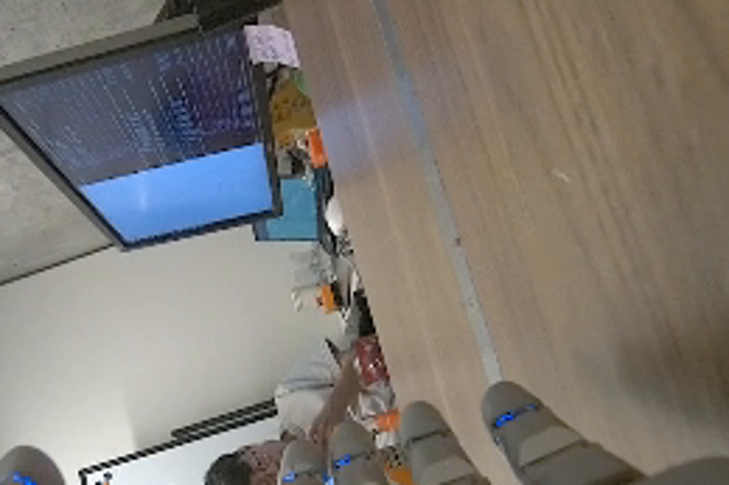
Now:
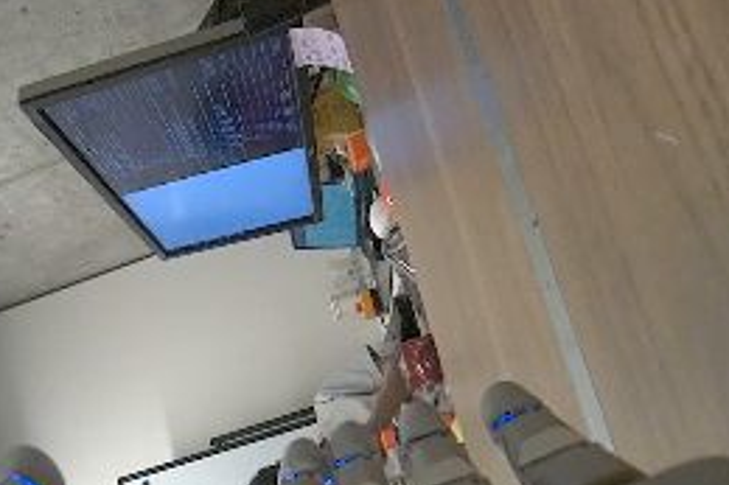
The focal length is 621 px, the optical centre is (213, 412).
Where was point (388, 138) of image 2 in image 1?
[334, 143]
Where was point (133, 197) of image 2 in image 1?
[90, 189]
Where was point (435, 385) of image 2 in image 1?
[385, 383]
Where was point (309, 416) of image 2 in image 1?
[271, 408]
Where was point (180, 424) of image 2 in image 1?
[143, 416]
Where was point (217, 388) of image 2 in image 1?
[179, 379]
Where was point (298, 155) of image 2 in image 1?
[256, 150]
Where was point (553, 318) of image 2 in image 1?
[476, 333]
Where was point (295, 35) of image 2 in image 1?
[250, 32]
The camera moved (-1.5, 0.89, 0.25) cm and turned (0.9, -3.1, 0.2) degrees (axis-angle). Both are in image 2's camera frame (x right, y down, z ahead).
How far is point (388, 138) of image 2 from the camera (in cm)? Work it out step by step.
In image 1: (334, 143)
Lens distortion: small, but non-square pixels can throw off triangulation
Depth by eye: about 48.6 cm
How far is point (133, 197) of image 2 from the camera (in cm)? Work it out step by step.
In image 1: (90, 189)
Lens distortion: small, but non-square pixels can throw off triangulation
Depth by eye: about 111.7 cm
